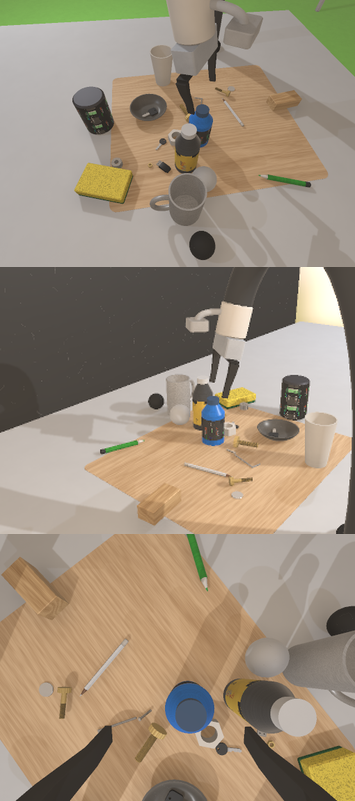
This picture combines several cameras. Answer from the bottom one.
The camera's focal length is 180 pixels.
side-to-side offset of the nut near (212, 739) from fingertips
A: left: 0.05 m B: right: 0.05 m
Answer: B
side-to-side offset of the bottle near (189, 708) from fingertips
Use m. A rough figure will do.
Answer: Right: 0.01 m.
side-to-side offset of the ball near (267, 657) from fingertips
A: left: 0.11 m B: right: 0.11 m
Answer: B
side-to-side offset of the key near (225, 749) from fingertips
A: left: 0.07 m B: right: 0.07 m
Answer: B
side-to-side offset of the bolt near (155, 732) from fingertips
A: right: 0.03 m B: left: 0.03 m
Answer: B
